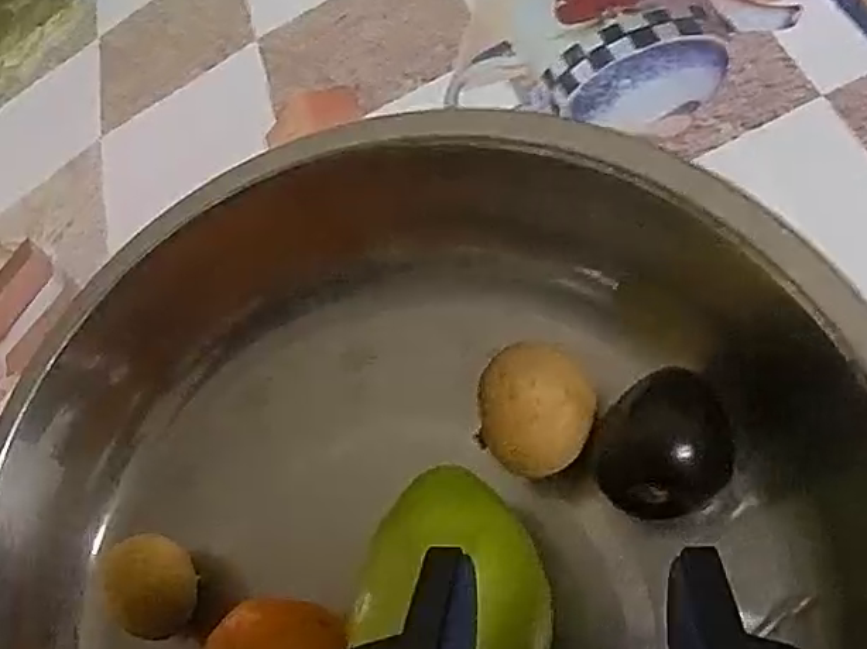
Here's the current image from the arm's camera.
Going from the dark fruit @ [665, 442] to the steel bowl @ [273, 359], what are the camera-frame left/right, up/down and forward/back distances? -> 91 millimeters left, then 15 millimeters up, then 52 millimeters forward
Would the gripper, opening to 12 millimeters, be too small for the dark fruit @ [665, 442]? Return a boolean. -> true
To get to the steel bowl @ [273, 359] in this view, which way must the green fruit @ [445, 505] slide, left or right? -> left
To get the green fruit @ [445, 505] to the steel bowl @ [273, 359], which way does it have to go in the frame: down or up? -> up
